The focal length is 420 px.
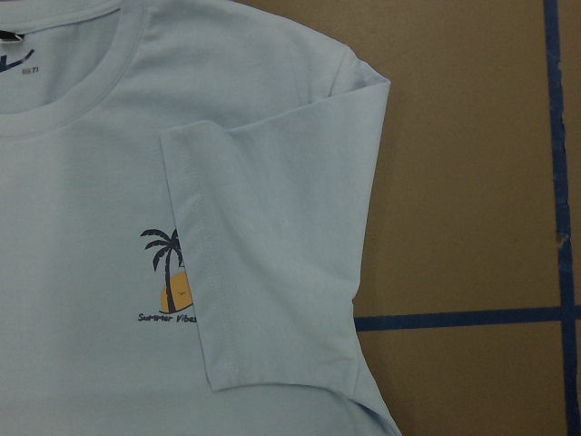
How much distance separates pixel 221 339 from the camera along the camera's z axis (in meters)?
0.283

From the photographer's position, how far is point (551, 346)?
28.8cm

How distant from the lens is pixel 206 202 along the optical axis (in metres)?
0.289

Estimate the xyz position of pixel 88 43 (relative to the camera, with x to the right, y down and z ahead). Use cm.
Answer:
(-14.2, -12.1, 29.2)

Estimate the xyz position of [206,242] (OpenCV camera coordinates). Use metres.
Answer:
(-0.058, 0.017, 0.287)

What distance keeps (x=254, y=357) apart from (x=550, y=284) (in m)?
0.209

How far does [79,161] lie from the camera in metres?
0.290

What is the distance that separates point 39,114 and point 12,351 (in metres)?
0.163

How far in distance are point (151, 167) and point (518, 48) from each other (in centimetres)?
26.9

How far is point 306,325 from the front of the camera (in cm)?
28.4

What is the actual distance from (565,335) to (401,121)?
18.6 centimetres

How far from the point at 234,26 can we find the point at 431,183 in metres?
0.175

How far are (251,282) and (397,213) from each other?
0.111 m

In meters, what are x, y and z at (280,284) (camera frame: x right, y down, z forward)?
(-0.008, 0.046, 0.285)

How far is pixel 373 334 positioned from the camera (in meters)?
0.288

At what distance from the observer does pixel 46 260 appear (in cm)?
28.7

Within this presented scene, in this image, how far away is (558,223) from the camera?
290 mm

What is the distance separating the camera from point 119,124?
29.1 centimetres
